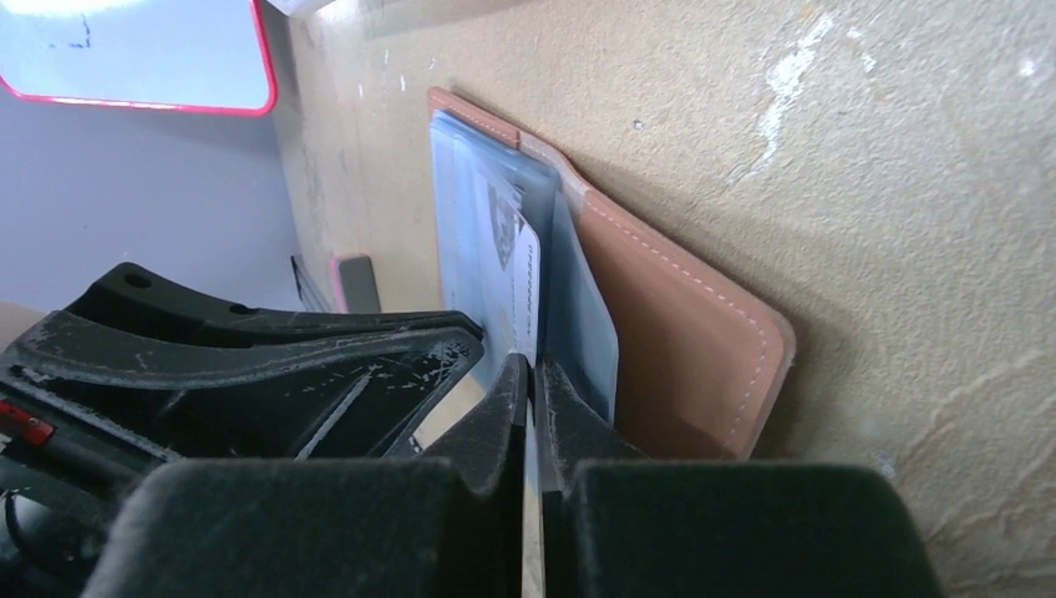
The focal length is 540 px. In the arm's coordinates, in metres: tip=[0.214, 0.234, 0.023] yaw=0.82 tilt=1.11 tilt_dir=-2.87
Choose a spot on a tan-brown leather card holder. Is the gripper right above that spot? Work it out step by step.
Tan-brown leather card holder: at (705, 341)
Where the gripper would land: (583, 348)
Offset right in the picture ~ 0.048 m
Offset up in the picture ~ 0.025 m
Picture right, in the arm's axes = (cos(yaw), sin(yaw)) = (cos(0.82), sin(0.82)) = (0.682, 0.731)
Picture up, in the arm's axes = (-sin(yaw), cos(yaw)) = (-0.731, 0.682)
Move = offset right * picture right + offset up * picture up = 0.048 * (0.682, 0.731) + 0.025 * (-0.731, 0.682) = (0.014, 0.052) m
New position = tip + move = (0.214, 0.234) + (0.014, 0.052) = (0.228, 0.286) m
Length of the move = sqrt(0.014**2 + 0.052**2) = 0.054 m
Lined up (within 0.02 m)? 0.054 >= 0.02, so no
